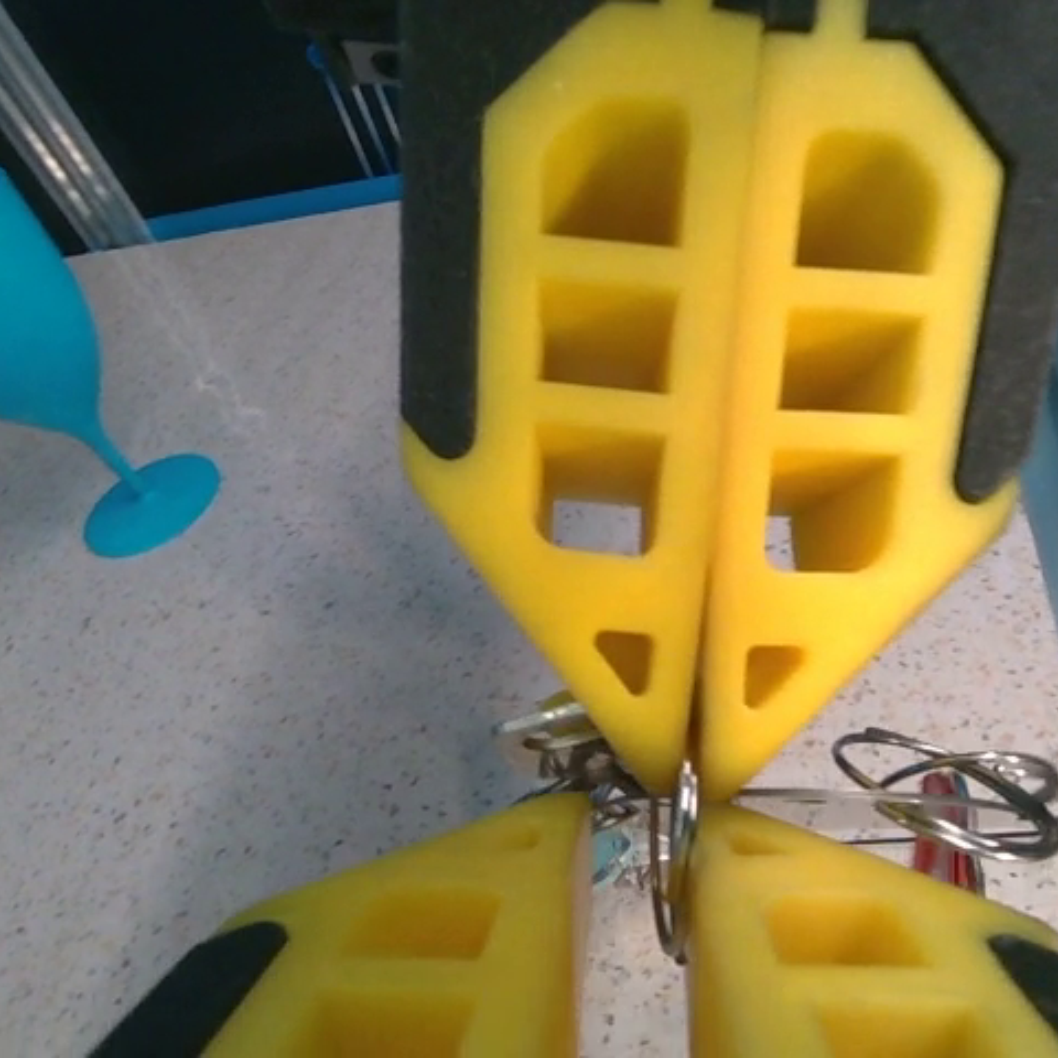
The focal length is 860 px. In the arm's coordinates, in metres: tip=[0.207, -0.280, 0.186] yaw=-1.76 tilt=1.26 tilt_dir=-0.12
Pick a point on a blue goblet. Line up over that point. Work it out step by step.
Blue goblet: at (9, 342)
Where the gripper would land: (635, 843)
Gap right in the picture: about -0.276 m
Gap up in the picture: about 0.257 m
Picture right, in the arm's axes = (cos(yaw), sin(yaw)) = (cos(-1.76), sin(-1.76)) = (-0.188, -0.982)
Picture up, in the arm's axes = (-sin(yaw), cos(yaw)) = (0.982, -0.188)
Move = gap right * picture right + gap up * picture up = -0.276 * (-0.188, -0.982) + 0.257 * (0.982, -0.188) = (0.304, 0.223) m
Target = tip + move = (0.207, -0.280) + (0.304, 0.223) = (0.511, -0.057) m
Length of the move = sqrt(0.304^2 + 0.223^2) = 0.377 m
Lined up to begin with (within 0.02 m)? 0.377 >= 0.02, so no
